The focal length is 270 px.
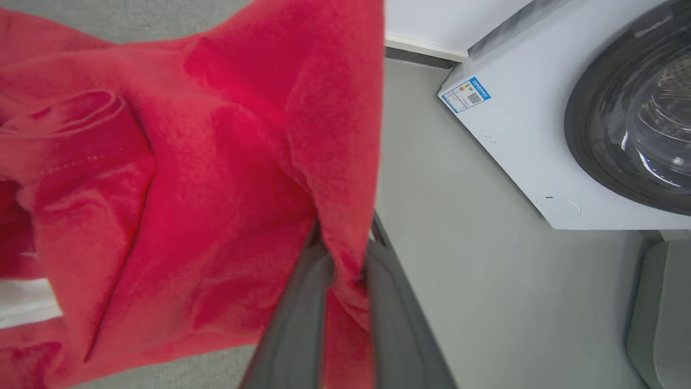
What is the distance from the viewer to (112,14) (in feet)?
0.496

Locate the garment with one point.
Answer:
(189, 189)

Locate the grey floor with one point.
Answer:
[447, 243]

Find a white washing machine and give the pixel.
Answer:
(539, 135)

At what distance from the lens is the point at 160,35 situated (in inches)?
6.40
